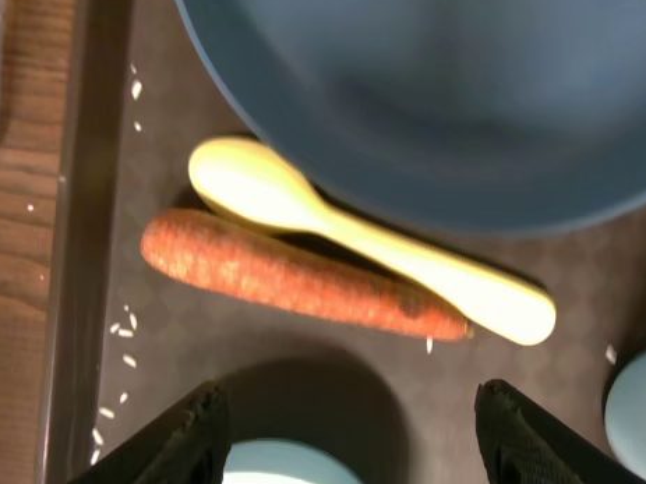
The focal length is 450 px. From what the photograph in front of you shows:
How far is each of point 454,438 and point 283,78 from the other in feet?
0.52

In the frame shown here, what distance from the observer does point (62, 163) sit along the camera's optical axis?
0.18m

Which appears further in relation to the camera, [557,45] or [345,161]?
[557,45]

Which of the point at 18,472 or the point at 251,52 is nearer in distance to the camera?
the point at 251,52

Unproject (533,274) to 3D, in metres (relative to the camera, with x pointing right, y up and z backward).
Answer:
(0.087, -0.013, -0.183)

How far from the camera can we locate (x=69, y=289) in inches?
7.20

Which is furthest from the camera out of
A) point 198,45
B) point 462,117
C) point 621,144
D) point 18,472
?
point 18,472

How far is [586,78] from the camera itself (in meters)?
0.17

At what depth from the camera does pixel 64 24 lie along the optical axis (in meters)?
0.19

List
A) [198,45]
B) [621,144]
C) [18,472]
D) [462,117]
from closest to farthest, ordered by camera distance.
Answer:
[198,45] → [621,144] → [462,117] → [18,472]

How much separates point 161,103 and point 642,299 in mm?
214

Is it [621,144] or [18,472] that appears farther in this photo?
[18,472]

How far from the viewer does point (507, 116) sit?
0.18 metres

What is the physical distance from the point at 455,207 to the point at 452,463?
11.5cm

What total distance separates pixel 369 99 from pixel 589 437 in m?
0.17

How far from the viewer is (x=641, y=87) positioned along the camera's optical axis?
16.2 cm

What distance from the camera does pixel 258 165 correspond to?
18.0 centimetres

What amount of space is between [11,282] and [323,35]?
0.16 metres

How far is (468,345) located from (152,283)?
133 millimetres

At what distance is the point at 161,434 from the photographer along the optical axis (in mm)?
73

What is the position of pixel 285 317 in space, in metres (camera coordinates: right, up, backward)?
(-0.015, -0.031, -0.188)

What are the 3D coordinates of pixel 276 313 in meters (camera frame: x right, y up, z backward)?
(-0.019, -0.029, -0.188)

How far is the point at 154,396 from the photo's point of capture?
7.57 inches
